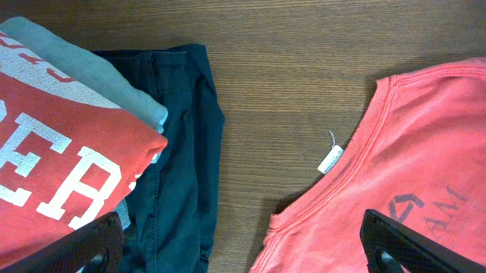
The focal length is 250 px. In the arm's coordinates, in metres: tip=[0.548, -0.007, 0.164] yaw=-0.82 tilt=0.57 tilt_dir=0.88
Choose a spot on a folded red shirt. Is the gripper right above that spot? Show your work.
Folded red shirt: at (69, 167)
Where the gripper would land: (255, 186)
Error right in the image ≈ -0.124 m
Error up in the image ≈ 0.020 m
Image right, in the arm's axes = (cos(yaw), sin(yaw)) = (cos(-0.82), sin(-0.82)) = (0.682, -0.731)
Image up, in the arm's axes = (-sin(yaw), cos(yaw)) = (0.731, 0.682)
Move = error right × image right + error up × image up = -0.124 × (0.682, -0.731) + 0.020 × (0.731, 0.682) = (-0.070, 0.104) m
Goal = tip + move = (0.548, -0.007) + (-0.070, 0.104) = (0.478, 0.097) m
Distance to move = √((-0.070)² + 0.104²) = 0.125 m
Lined up (within 0.02 m)? 0.125 ≥ 0.02, so no
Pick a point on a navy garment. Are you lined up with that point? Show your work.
Navy garment: at (183, 144)
Where the gripper would land: (255, 186)
Error right in the image ≈ -0.070 m
Error up in the image ≈ 0.042 m
Image right, in the arm's axes = (cos(yaw), sin(yaw)) = (cos(-0.82), sin(-0.82)) = (0.682, -0.731)
Image up, in the arm's axes = (-sin(yaw), cos(yaw)) = (0.731, 0.682)
Move = error right × image right + error up × image up = -0.070 × (0.682, -0.731) + 0.042 × (0.731, 0.682) = (-0.017, 0.080) m
Goal = tip + move = (0.548, -0.007) + (-0.017, 0.080) = (0.531, 0.073) m
Distance to move = √((-0.017)² + 0.080²) = 0.082 m
Lined up (within 0.02 m)? 0.082 ≥ 0.02, so no
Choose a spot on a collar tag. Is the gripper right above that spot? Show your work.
Collar tag: at (330, 160)
Where the gripper would land: (255, 186)
Error right in the image ≈ 0.079 m
Error up in the image ≈ 0.029 m
Image right, in the arm's axes = (cos(yaw), sin(yaw)) = (cos(-0.82), sin(-0.82)) = (0.682, -0.731)
Image up, in the arm's axes = (-sin(yaw), cos(yaw)) = (0.731, 0.682)
Move = error right × image right + error up × image up = 0.079 × (0.682, -0.731) + 0.029 × (0.731, 0.682) = (0.075, -0.038) m
Goal = tip + move = (0.548, -0.007) + (0.075, -0.038) = (0.623, -0.045) m
Distance to move = √(0.075² + (-0.038)²) = 0.084 m
Lined up (within 0.02 m)? 0.084 ≥ 0.02, so no
